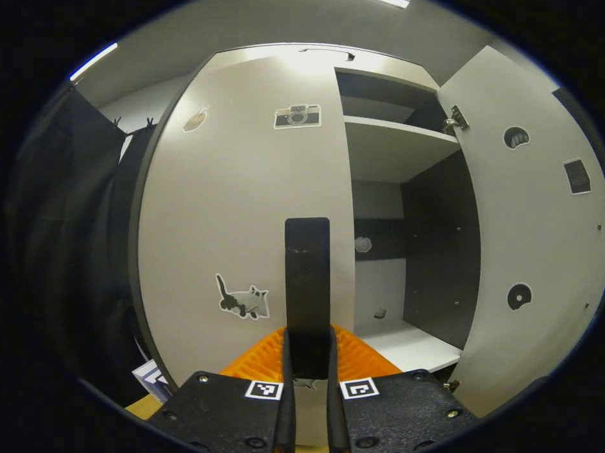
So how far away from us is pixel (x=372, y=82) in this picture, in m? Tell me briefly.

In camera coordinates, pixel (x=372, y=82) has a depth of 0.307 metres.

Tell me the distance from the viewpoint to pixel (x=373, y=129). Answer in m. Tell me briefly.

The z-distance from the camera to pixel (x=373, y=129) is 0.273 metres.

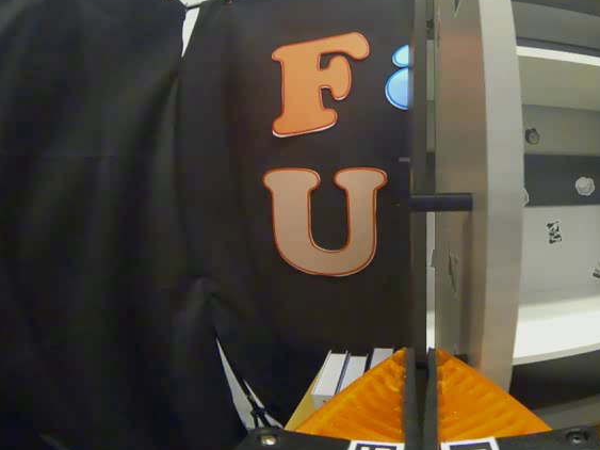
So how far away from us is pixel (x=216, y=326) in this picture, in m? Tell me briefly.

In camera coordinates, pixel (x=216, y=326) has a depth of 0.330 metres.

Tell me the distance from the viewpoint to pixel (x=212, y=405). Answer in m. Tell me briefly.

The z-distance from the camera to pixel (x=212, y=405) is 0.332 metres.

